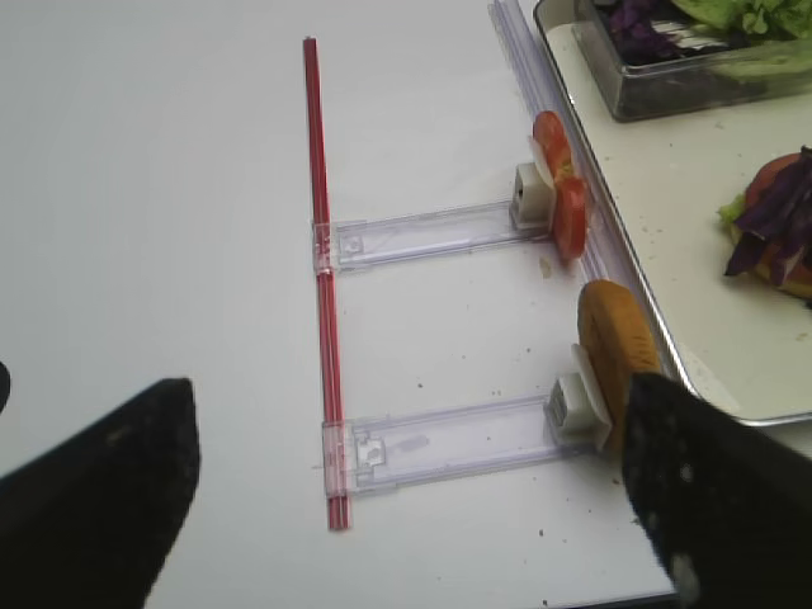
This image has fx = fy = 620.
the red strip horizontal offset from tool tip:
50 mm to the left
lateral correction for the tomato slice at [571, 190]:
93 mm to the right
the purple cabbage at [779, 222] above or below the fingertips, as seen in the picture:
above
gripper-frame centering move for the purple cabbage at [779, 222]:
204 mm to the right / 28 mm down
